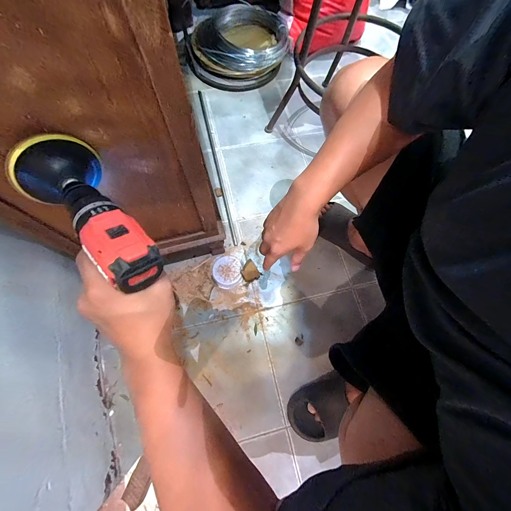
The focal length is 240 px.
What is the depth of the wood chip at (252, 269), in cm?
73.1
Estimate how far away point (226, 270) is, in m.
0.728
